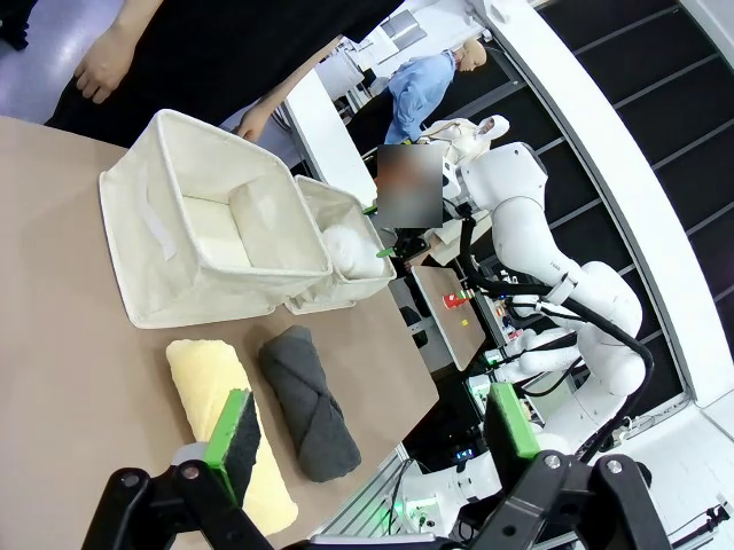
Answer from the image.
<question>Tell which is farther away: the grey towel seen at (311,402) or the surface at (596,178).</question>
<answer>The surface at (596,178).</answer>
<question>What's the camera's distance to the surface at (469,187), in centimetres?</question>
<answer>66.2 centimetres.</answer>
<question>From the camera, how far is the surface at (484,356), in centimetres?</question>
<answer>241.8 centimetres.</answer>
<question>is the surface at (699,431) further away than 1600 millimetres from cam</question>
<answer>Yes.</answer>
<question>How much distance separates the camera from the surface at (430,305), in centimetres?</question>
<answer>205.1 centimetres.</answer>
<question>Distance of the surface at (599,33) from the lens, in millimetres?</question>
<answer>3339 millimetres.</answer>
